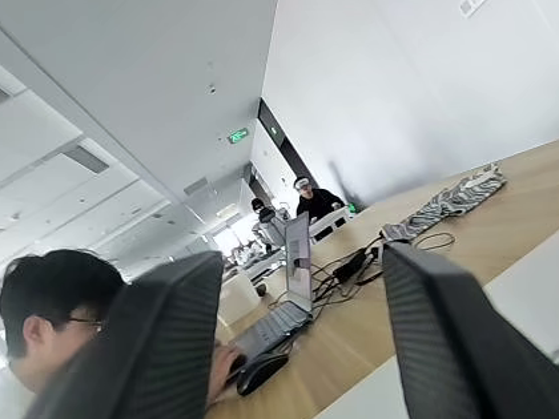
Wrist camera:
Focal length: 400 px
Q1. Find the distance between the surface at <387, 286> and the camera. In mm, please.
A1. 94 millimeters

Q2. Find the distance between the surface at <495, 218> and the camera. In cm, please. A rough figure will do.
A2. 79 centimeters

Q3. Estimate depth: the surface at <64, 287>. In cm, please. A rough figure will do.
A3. 72 centimeters

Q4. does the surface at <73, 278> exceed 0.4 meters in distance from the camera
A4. yes

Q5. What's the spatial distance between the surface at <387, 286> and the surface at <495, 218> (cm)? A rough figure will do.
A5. 80 centimeters

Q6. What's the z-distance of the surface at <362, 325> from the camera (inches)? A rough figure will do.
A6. 28 inches

